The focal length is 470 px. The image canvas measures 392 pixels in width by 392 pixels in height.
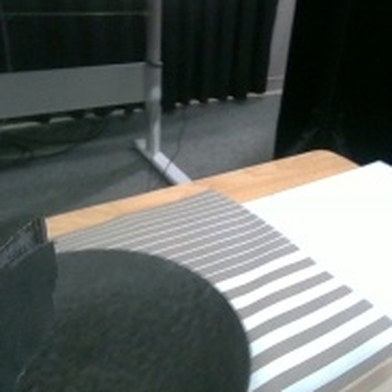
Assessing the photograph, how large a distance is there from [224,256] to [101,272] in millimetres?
115

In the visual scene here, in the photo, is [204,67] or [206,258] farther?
[204,67]

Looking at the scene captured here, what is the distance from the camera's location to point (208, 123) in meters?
2.409

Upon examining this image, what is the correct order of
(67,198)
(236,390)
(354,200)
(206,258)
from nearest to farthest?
(236,390) < (206,258) < (354,200) < (67,198)

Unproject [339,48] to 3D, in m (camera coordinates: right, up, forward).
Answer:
(0.452, 0.462, 1.444)

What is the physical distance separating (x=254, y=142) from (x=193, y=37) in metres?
0.660

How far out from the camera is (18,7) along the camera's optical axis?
1828 millimetres

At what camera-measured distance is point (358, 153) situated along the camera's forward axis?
1.449 m

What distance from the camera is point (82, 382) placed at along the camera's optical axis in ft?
0.965

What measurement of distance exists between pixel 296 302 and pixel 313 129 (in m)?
1.335

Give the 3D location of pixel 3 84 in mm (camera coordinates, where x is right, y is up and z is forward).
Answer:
(-639, 370, 1615)

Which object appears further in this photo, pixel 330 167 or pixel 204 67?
pixel 204 67

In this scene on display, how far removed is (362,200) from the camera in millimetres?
535

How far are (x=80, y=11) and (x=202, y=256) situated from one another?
1801 mm

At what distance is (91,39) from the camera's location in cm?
206.6

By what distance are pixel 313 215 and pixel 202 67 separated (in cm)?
217.3

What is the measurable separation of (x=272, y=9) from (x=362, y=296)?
256.3 cm

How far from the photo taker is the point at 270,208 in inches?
19.90

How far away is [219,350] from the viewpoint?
12.16 inches

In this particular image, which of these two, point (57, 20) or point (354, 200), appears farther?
point (57, 20)

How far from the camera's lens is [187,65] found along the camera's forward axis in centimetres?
249.1

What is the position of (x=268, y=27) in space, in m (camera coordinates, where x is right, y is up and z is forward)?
(0.427, 0.975, 2.699)

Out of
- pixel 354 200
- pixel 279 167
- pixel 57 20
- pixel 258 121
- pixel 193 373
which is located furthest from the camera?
pixel 258 121
